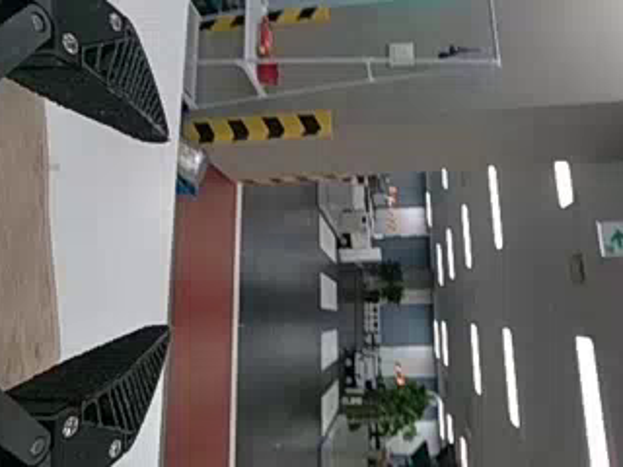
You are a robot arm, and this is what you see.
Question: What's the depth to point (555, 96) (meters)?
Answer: Approximately 1.91m.

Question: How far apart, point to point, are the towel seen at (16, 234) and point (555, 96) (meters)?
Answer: Approximately 2.20m.

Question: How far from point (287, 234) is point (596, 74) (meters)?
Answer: Approximately 3.25m.

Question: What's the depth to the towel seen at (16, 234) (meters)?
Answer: Approximately 0.28m.

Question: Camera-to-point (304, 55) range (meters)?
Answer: Approximately 2.21m.

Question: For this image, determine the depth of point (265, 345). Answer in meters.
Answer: Approximately 3.72m.

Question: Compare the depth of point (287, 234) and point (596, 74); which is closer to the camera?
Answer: Point (596, 74).

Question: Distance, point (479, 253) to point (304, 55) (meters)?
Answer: Approximately 5.87m.

